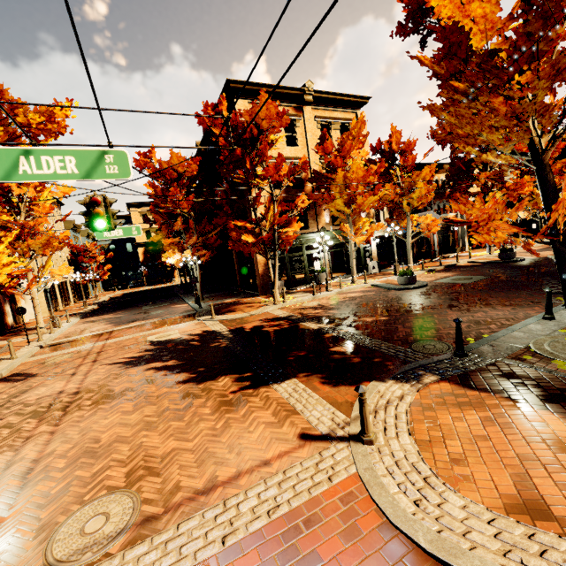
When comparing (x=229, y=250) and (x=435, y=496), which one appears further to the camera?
(x=229, y=250)

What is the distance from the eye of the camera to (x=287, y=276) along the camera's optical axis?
68.2 feet

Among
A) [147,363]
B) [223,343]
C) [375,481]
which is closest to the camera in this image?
[375,481]

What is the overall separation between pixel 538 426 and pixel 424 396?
161 cm

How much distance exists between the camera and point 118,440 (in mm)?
5328

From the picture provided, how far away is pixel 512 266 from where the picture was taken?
1789 centimetres

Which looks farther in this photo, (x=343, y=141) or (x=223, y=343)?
(x=343, y=141)

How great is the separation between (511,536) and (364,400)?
6.30ft

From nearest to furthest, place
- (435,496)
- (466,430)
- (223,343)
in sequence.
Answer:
(435,496)
(466,430)
(223,343)

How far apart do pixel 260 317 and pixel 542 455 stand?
11.1 meters

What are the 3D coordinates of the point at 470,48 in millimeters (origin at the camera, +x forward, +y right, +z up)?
(5453, 3621, 4524)

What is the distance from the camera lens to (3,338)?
1789 centimetres

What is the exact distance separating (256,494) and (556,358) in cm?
633

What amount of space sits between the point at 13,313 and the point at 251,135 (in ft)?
80.4

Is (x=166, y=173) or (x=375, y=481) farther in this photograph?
(x=166, y=173)

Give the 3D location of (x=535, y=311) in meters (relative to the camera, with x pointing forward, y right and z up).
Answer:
(9.05, 8.08, -0.92)

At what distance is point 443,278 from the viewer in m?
17.4

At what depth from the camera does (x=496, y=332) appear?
25.9ft

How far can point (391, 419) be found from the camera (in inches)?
186

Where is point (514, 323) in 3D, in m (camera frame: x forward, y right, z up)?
(8.34, 6.82, -1.19)

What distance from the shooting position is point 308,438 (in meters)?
4.64

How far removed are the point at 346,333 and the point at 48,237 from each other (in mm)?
17520

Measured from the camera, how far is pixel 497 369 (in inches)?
224
